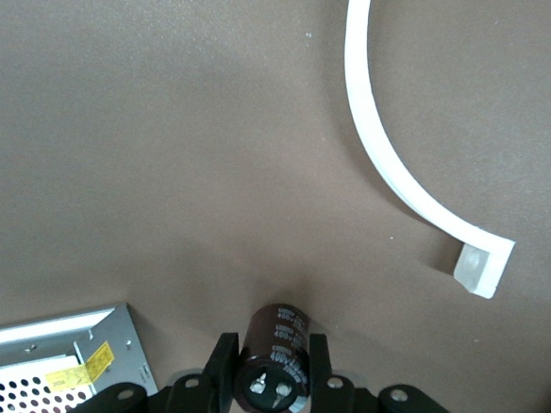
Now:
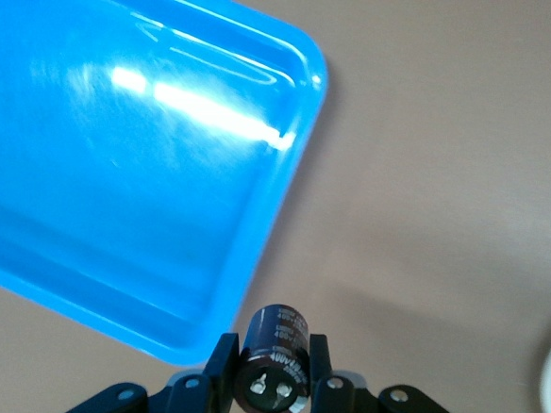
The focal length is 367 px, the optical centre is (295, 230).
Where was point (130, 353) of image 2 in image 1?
out of view
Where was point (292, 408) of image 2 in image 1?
moved
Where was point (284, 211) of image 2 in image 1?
out of view
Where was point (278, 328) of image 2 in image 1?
moved
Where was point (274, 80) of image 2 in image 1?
out of view
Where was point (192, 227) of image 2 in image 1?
out of view
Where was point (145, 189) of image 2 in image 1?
out of view
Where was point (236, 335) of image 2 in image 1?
on the gripper
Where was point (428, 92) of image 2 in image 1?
out of view
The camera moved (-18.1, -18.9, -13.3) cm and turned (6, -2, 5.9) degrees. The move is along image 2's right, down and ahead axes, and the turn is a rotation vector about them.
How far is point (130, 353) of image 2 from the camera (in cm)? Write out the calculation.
Same point in image 1: out of view, so can't triangulate
Estimated depth ≈ 32.0 cm
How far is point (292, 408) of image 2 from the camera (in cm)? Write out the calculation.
Same point in image 1: it moved, so can't triangulate
Estimated depth ≈ 13.8 cm
